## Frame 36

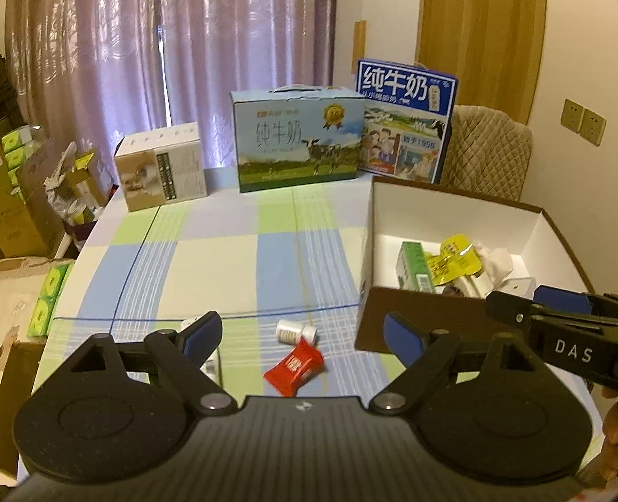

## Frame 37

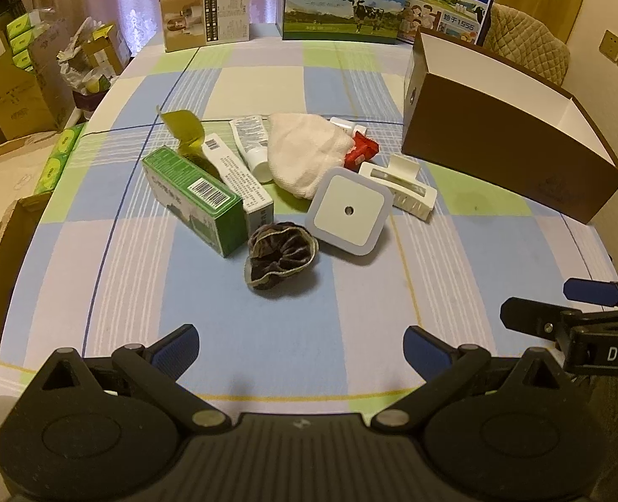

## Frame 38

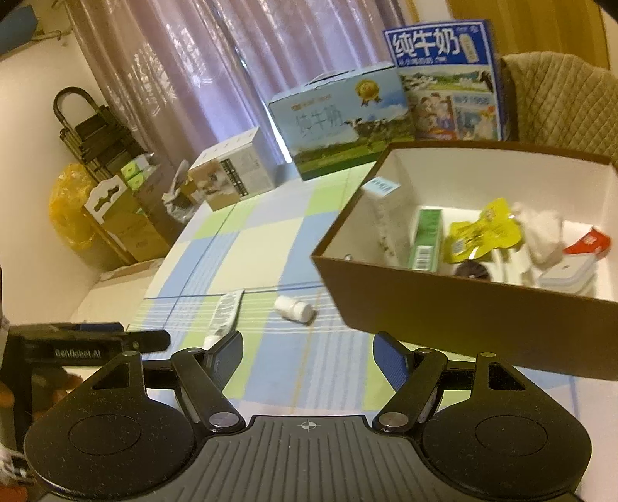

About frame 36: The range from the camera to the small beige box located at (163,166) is 525 mm.
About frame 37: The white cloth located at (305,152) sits 290 mm from the camera.
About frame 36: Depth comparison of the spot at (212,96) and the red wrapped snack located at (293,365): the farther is the spot at (212,96).
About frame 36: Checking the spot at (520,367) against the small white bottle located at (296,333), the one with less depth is the spot at (520,367).
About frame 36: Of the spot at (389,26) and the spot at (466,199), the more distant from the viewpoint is the spot at (389,26).
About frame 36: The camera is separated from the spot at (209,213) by 565 mm.
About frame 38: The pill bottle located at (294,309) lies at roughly 365 mm from the camera.
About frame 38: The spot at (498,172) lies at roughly 324 mm from the camera.
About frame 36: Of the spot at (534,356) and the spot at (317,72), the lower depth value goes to the spot at (534,356).
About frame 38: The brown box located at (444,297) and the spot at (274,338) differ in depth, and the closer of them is the brown box located at (444,297).
